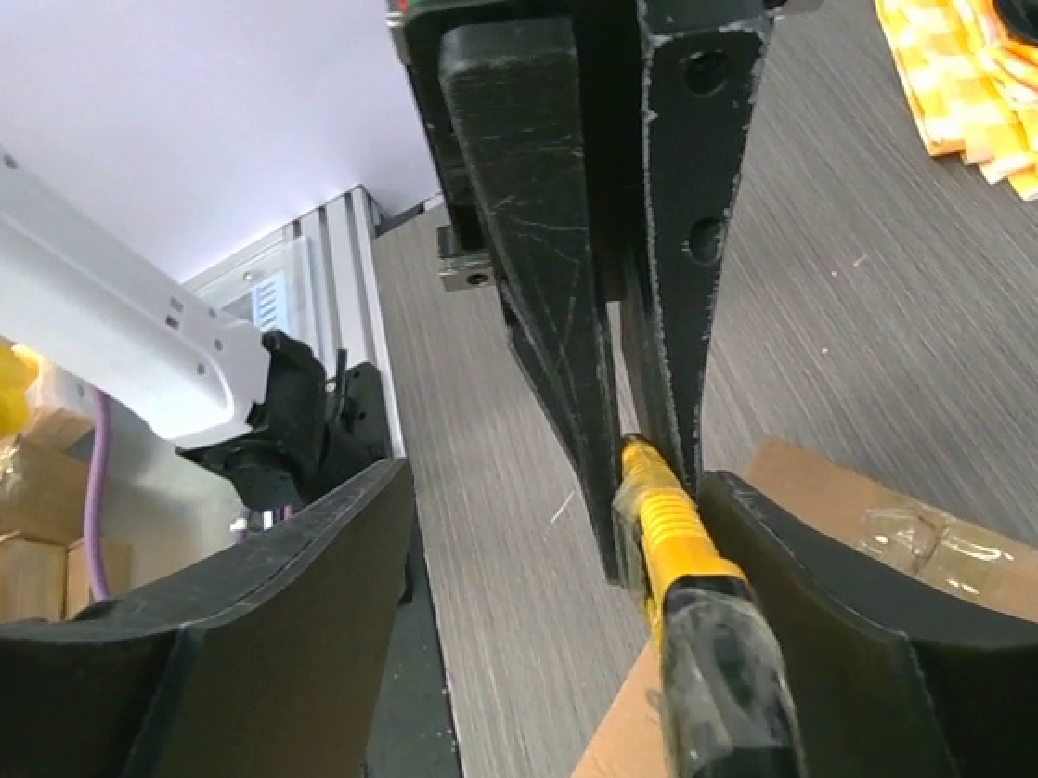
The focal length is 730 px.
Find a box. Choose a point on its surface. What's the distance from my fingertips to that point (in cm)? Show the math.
Where the fingertips would meet: at (551, 488), depth: about 14.9 cm
Box: at (28, 485), depth: about 54.9 cm
Ahead = object depth - fingertip depth = 54.9 - 14.9 = 40.0 cm
Right of the fingertips: about -40.7 cm
Down from the fingertips: about 4.7 cm
Total distance = sqrt(ahead^2 + right^2 + down^2) = sqrt(40.0^2 + (-40.7)^2 + 4.7^2) = 57.3 cm
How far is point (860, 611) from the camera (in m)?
0.076
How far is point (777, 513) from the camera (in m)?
0.115
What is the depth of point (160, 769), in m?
0.062
